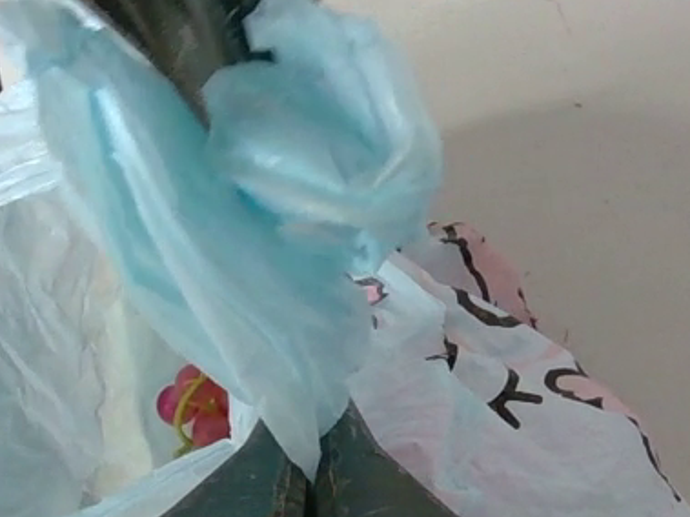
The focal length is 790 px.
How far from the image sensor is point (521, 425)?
16.6 cm

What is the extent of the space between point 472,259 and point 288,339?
227 mm

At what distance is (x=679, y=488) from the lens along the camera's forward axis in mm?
364

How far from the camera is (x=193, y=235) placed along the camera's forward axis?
3.53 inches

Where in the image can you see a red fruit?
(193, 405)

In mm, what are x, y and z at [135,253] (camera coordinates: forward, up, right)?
(92, 0, -25)

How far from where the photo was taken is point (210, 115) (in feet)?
0.314

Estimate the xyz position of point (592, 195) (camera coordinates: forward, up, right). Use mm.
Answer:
(413, 32, 128)

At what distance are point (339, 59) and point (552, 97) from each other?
0.360 m

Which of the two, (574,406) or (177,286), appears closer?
(177,286)

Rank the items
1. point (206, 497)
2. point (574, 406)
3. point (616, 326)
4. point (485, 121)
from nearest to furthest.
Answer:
point (206, 497) < point (574, 406) < point (616, 326) < point (485, 121)

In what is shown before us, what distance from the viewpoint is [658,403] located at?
379 mm

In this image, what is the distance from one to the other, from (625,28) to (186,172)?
16.15 inches

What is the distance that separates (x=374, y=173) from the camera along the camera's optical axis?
3.45 inches

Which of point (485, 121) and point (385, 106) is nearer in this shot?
point (385, 106)

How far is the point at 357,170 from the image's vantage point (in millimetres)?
88

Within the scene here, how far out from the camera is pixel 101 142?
92 millimetres
